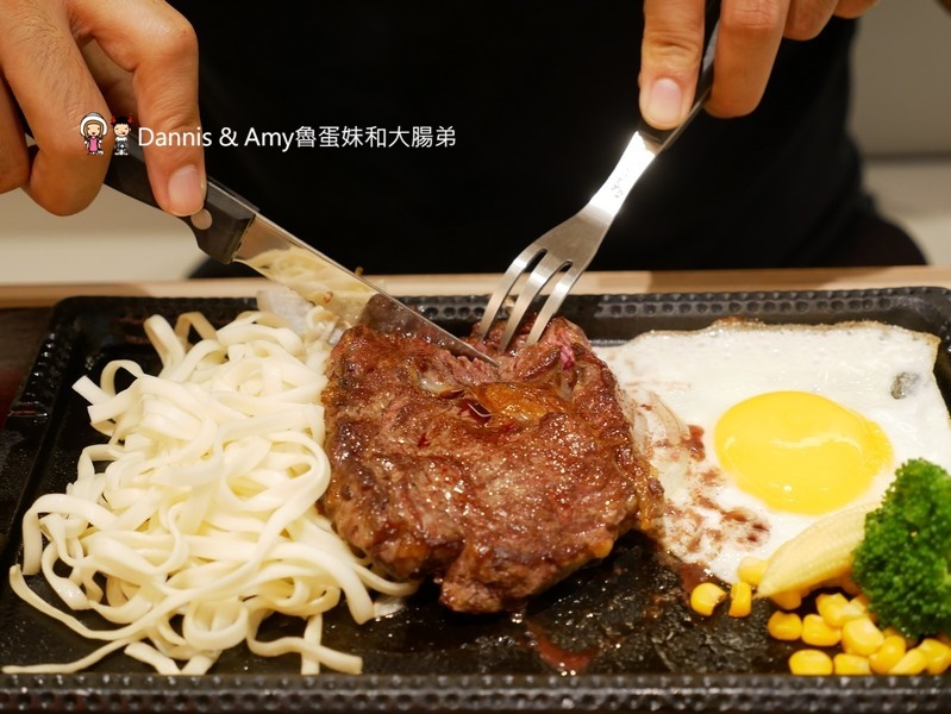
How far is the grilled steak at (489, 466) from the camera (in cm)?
47.9
